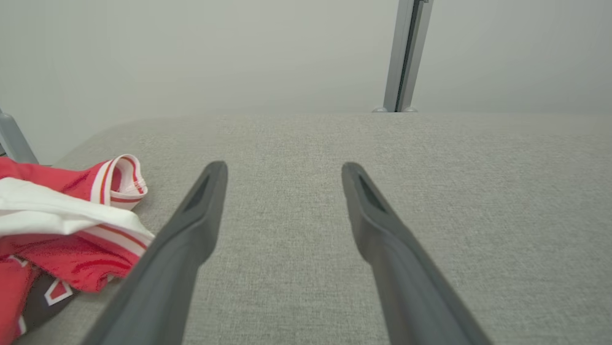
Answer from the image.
### So how far away from us is point [197, 157] in this picture?
The estimated depth of point [197, 157] from the camera is 32.7 centimetres.

### Does point [292, 323] fall at a range of less than 46 centimetres from the camera? (Y/N)
Y

### Which of the two, point [393, 247] or point [377, 70], is further from the camera?
When point [393, 247] and point [377, 70] are compared by camera distance, the farther is point [377, 70].

### camera to point [108, 143] longer than camera to point [379, 57]? (Y/N)
N

### What is the distance between the camera and point [582, 29]?
From the viewpoint of this photo, point [582, 29] is 59.3 centimetres away.

### distance from point [292, 323] to point [108, 143]?
The vector from point [292, 323] to point [108, 143] has a length of 34.1 centimetres.

